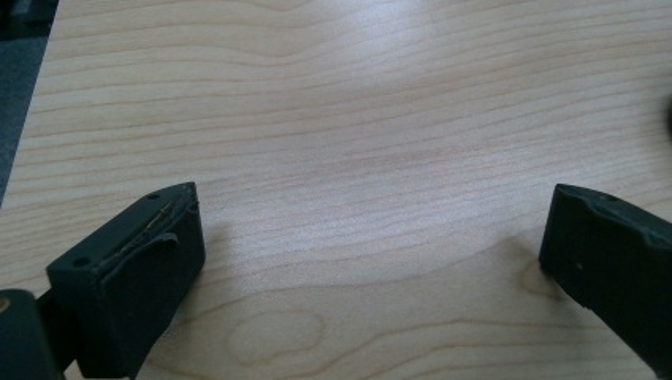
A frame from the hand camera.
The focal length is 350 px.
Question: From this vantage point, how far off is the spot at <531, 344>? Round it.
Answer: approximately 0.09 m

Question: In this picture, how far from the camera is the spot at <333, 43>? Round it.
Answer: approximately 0.13 m

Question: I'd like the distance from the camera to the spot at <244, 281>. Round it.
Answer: approximately 0.10 m

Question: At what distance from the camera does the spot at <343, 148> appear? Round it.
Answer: approximately 0.11 m

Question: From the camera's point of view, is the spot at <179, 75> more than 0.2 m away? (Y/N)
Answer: N

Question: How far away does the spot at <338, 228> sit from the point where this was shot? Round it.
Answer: approximately 0.10 m

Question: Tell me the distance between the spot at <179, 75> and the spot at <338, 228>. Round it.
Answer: approximately 0.08 m

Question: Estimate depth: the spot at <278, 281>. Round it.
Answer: approximately 0.10 m

